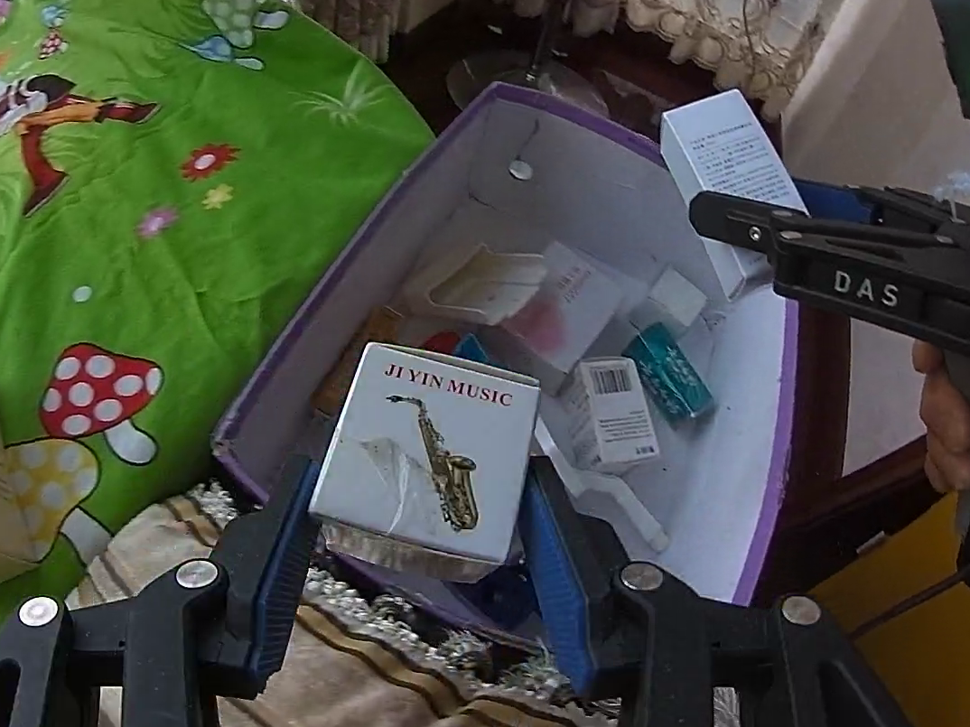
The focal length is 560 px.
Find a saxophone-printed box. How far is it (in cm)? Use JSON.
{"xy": [423, 474], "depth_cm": 10.5}
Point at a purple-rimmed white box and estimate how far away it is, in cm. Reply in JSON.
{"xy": [527, 169], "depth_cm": 40.7}
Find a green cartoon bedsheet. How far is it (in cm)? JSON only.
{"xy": [91, 153], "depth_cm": 29.9}
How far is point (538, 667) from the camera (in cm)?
15.5
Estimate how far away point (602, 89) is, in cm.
155.6
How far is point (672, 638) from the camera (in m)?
0.061
